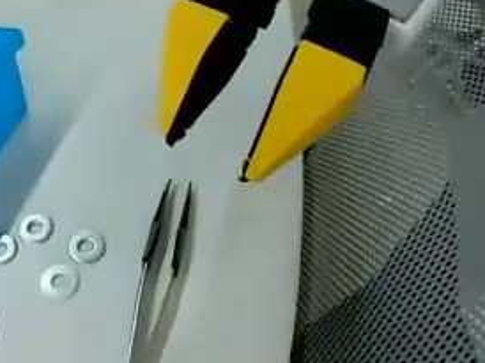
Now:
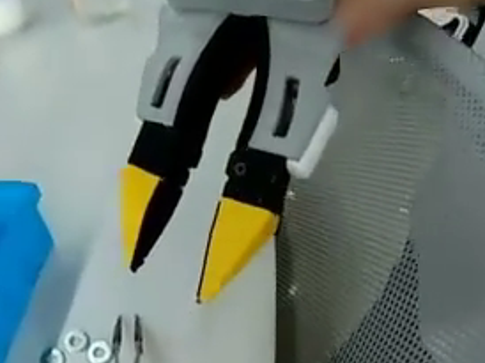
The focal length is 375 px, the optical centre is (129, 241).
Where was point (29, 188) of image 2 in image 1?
[11, 33]
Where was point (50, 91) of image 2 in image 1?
out of view
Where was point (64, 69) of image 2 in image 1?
out of view
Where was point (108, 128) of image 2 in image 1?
[114, 14]
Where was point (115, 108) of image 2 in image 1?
out of view
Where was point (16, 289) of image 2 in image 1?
out of view
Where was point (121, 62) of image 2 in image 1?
out of view
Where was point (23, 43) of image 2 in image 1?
out of view
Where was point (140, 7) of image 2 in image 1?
out of view
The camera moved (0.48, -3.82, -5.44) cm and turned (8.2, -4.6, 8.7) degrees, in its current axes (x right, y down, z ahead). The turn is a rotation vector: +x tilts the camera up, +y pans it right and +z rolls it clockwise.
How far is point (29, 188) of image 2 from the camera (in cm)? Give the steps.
In image 1: (11, 33)
Lens distortion: too large to triangulate
Depth ≈ 24.4 cm
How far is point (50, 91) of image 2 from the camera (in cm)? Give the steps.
In image 1: out of view, so can't triangulate
Depth ≈ 43.4 cm
